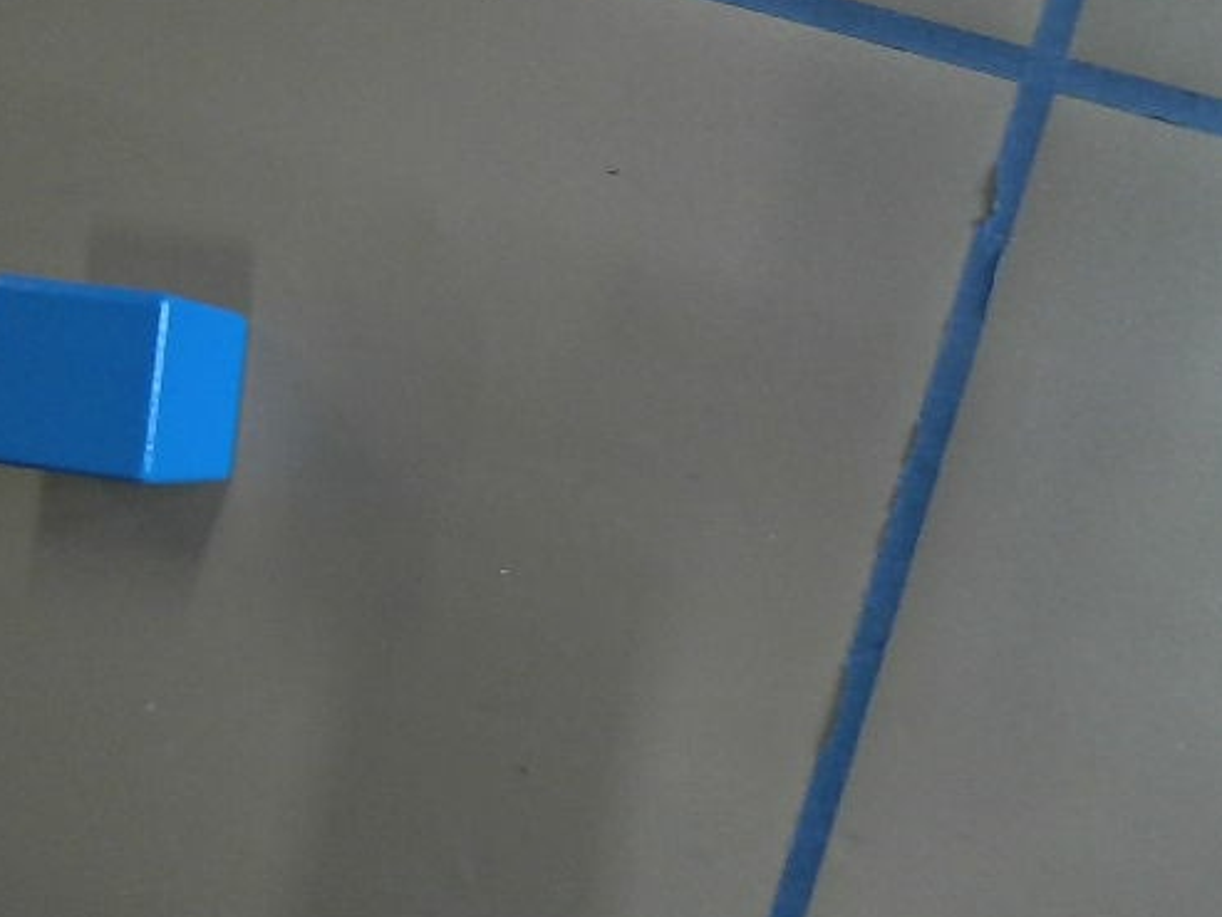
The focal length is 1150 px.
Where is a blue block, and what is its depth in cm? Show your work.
Pixel: (100, 380)
Opposite edges: (97, 473), (120, 289)
Apparent size = sqrt((120 - 97)^2 + (473 - 289)^2) = 185 px
Actual size ≈ 4.8 cm
Distance from the camera = focal length * actual size / apparent size = 1150 * 4.8 / 185 = 29.8 cm
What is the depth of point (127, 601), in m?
0.349
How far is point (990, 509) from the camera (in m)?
0.329
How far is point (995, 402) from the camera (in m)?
0.328
